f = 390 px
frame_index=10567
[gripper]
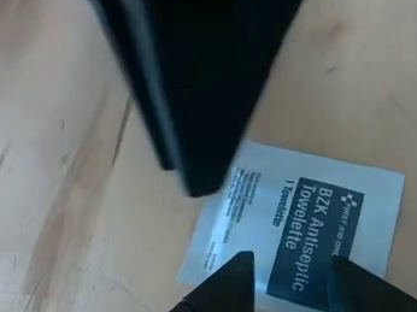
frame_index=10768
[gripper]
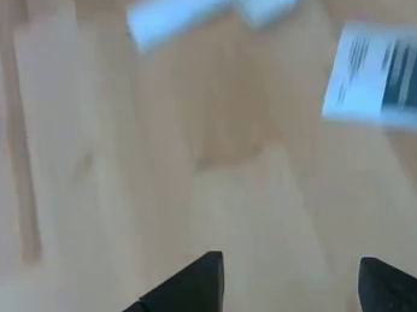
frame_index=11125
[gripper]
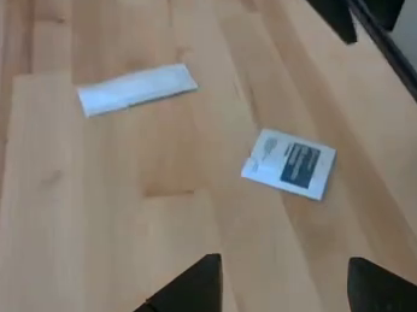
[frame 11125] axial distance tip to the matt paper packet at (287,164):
17 centimetres
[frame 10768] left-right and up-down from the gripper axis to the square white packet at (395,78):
right: 6 centimetres; up: 5 centimetres
